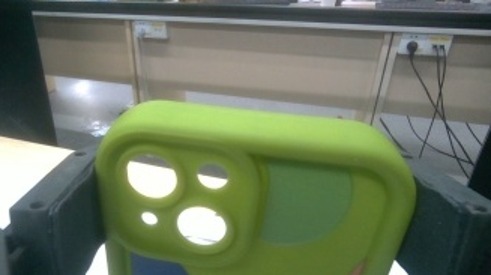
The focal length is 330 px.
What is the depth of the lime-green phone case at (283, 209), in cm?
8.2
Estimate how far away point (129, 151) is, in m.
0.081
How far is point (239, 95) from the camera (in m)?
1.676
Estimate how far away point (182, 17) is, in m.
1.362
